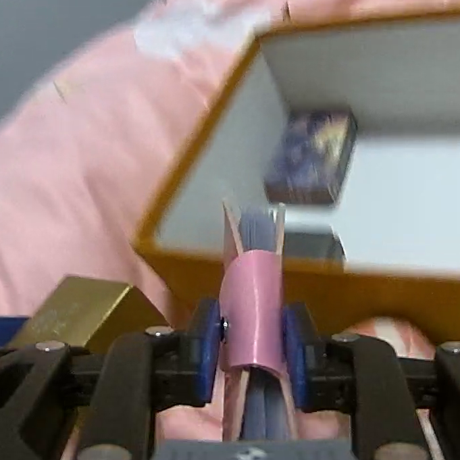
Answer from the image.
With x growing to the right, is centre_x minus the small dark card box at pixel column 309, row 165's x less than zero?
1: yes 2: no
1

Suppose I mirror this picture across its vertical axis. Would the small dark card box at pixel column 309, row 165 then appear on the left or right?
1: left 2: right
1

